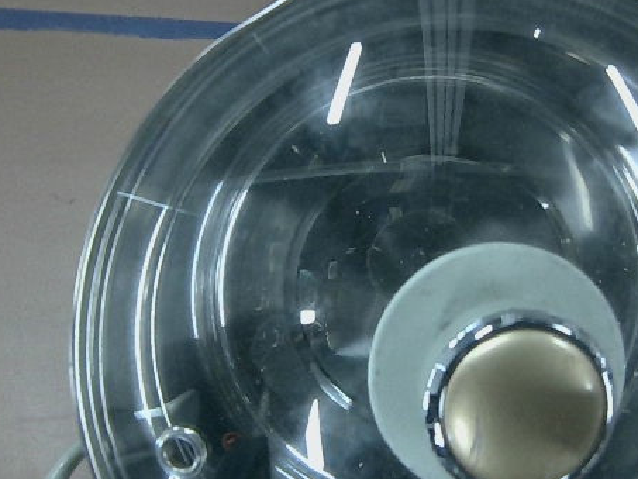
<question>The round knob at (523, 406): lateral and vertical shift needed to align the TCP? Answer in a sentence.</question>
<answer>Centering the claw on the round knob at (523, 406) means moving it 1.2cm to the right and 1.5cm up.</answer>
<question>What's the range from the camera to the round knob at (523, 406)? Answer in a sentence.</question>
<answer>The depth of the round knob at (523, 406) is 14.7cm.</answer>
